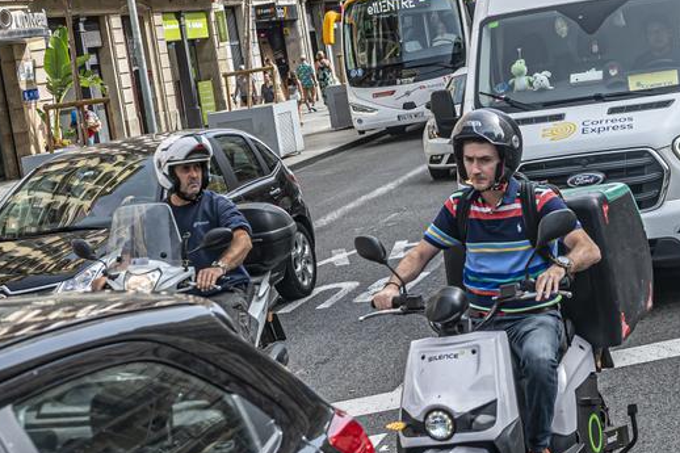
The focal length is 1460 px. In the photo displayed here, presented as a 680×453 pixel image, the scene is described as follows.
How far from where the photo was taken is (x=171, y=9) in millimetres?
47488

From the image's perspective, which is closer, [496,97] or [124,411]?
[124,411]

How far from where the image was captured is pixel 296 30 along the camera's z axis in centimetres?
5804

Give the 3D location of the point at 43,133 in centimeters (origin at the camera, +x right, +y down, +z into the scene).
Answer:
(-757, -238, 3834)

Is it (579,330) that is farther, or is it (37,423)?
(579,330)

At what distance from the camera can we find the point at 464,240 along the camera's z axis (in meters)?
5.94

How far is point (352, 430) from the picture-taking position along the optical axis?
12.2ft

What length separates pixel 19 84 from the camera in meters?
37.8

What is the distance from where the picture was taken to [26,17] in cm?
3796

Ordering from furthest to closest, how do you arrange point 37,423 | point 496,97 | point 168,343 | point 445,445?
point 496,97, point 445,445, point 168,343, point 37,423

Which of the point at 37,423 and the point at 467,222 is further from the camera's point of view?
the point at 467,222

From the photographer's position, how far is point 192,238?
338 inches

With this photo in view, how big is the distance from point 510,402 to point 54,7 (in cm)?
3735

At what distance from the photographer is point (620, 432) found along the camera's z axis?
6209 millimetres

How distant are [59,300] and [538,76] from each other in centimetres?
831

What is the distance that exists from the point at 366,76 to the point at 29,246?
21566 millimetres

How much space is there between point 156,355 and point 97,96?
130 ft

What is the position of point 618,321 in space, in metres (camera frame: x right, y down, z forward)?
(1.15, 0.39, 5.99)

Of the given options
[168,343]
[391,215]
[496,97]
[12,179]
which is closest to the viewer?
[168,343]

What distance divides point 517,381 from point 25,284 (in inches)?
210

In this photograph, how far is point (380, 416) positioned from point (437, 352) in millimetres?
3065

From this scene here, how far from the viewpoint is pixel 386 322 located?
452 inches

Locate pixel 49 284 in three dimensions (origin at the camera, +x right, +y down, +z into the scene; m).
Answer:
(-1.92, 0.39, 9.90)
